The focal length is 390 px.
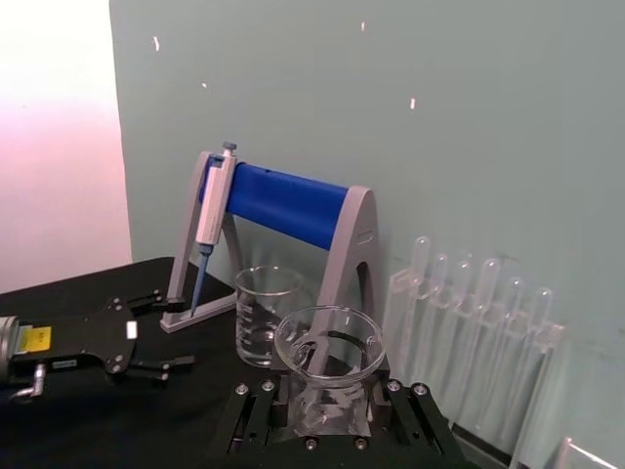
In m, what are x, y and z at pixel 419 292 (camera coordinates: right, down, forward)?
(0.111, 0.059, 0.391)

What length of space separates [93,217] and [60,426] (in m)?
0.72

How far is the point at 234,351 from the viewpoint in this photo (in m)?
0.56

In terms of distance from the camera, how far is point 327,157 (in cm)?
52.7

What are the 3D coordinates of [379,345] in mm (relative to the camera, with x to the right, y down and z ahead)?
(27, 44, 152)

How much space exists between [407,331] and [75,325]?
0.34m

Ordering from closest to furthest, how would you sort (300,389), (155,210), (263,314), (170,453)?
(300,389) → (170,453) → (263,314) → (155,210)

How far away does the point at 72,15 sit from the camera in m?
0.86

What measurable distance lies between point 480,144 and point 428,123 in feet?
0.20

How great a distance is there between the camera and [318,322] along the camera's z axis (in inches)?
6.52

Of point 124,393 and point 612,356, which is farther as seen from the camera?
point 124,393

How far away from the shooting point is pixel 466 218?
40.8 cm

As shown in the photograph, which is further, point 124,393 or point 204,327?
point 204,327

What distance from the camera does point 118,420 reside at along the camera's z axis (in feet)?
1.41

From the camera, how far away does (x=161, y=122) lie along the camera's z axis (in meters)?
0.84

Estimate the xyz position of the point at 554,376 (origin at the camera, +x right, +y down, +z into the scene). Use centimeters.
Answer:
(24.2, 14.1, 37.7)

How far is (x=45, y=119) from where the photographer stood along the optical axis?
880 millimetres

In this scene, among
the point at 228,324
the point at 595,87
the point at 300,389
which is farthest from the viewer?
the point at 228,324

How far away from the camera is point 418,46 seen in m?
0.41

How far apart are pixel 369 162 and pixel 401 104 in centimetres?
8.0

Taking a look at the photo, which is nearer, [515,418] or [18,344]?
[18,344]

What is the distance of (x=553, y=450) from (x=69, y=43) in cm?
114.0

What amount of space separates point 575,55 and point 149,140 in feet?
2.73
